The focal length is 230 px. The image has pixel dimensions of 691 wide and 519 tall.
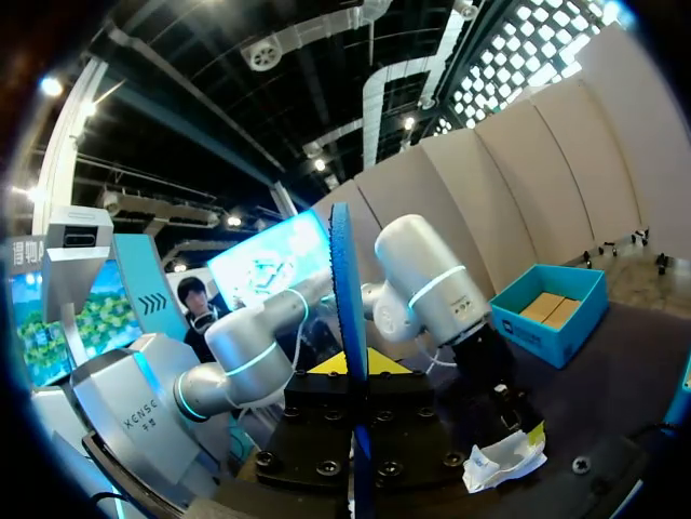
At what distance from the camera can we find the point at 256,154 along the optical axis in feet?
15.229

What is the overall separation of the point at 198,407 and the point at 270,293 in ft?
4.873

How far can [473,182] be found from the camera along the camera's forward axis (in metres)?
1.803

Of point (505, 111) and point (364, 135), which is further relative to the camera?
point (364, 135)

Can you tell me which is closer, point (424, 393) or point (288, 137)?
point (424, 393)

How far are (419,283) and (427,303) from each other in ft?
0.088

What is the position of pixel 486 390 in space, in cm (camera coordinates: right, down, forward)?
(16.5, 16.3, 23.3)

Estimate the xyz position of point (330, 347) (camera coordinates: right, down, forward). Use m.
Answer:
(-0.312, 0.854, 2.274)

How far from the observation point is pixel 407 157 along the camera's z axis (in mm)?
1801

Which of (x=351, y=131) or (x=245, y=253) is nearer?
(x=245, y=253)

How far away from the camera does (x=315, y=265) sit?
1.905m

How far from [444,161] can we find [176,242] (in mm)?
6208

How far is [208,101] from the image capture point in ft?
8.445

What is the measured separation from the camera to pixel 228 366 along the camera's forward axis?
326 millimetres

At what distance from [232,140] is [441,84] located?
17.274ft

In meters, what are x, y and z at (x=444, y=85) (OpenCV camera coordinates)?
(2.147, -4.623, 4.191)

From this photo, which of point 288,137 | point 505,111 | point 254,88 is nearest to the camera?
point 505,111

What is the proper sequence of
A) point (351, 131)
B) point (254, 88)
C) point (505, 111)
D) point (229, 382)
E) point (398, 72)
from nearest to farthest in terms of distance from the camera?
point (229, 382), point (505, 111), point (254, 88), point (398, 72), point (351, 131)

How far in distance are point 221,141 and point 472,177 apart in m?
4.647

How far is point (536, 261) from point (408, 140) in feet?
17.444

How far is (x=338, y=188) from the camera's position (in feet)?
6.471

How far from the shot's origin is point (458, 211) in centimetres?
179.3

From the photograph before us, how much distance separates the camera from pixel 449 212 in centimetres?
181.2
